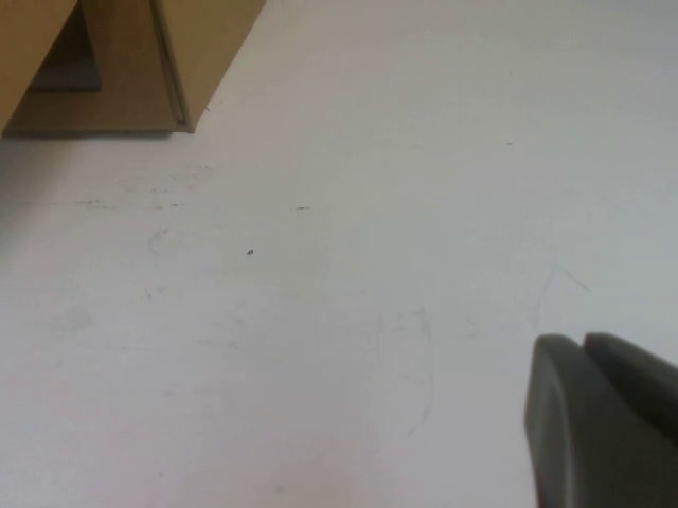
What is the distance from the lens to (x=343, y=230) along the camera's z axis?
349mm

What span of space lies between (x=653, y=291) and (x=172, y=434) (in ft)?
0.732

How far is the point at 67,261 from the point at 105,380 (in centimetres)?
9.2

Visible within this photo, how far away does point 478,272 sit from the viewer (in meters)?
0.316

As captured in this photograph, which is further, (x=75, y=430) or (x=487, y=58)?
(x=487, y=58)

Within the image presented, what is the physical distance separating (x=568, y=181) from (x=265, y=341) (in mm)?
200

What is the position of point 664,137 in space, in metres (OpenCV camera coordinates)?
(0.205, -0.077, 0.396)

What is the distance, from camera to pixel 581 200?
35.5 cm

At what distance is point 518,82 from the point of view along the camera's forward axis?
46.3 cm

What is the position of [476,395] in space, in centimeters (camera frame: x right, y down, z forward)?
(5.9, 5.5, 26.2)

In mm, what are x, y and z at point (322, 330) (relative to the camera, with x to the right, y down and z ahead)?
(-4, 32, 294)

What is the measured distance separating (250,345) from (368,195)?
127 millimetres

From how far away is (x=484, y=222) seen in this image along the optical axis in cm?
34.6

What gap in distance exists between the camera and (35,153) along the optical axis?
1.411 feet

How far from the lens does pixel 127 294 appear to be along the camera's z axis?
0.321 meters

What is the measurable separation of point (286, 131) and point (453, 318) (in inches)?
7.82

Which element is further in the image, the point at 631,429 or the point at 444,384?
the point at 444,384

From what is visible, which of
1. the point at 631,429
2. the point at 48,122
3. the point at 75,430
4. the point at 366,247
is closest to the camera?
the point at 631,429

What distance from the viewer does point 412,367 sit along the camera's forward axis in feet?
0.900

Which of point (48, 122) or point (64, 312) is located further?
point (48, 122)

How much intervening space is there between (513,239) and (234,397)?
165mm

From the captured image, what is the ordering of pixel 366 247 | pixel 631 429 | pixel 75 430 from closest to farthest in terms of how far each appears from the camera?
pixel 631 429 → pixel 75 430 → pixel 366 247

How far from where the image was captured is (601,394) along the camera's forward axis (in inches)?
3.20
